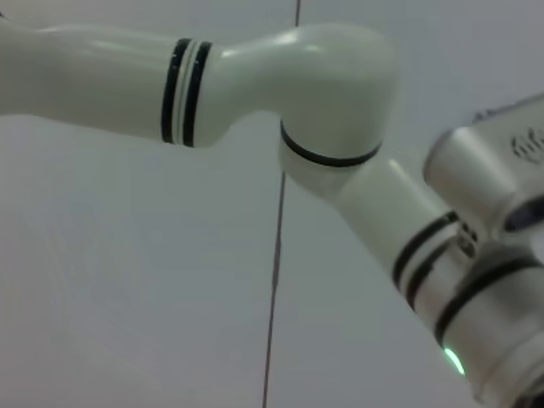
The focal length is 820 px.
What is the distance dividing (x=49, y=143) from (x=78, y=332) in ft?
0.576

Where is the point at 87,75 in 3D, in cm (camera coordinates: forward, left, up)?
(38.6, 8.7, 6.0)

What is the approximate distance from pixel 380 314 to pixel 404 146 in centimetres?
16.3

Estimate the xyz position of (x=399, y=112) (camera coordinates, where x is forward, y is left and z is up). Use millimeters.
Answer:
(777, -120, 87)

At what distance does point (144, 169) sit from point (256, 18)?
0.172 m

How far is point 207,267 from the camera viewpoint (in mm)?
771

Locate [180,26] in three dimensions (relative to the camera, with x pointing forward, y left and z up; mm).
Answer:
(745, 83, 161)

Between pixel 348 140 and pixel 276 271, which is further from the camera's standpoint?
pixel 276 271

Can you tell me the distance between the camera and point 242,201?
770 millimetres

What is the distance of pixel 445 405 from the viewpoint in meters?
0.806

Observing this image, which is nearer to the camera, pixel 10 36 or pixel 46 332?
pixel 10 36

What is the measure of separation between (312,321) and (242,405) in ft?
0.339

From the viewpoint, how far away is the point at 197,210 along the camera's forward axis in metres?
0.766

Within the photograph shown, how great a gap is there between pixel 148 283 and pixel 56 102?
394 millimetres

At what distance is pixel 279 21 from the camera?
0.757 metres

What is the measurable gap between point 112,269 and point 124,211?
55 mm

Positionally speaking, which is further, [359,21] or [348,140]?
[359,21]

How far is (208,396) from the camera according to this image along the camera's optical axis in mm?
780

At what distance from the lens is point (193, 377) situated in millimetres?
777

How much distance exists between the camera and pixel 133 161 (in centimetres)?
75.3

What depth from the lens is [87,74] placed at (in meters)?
0.386
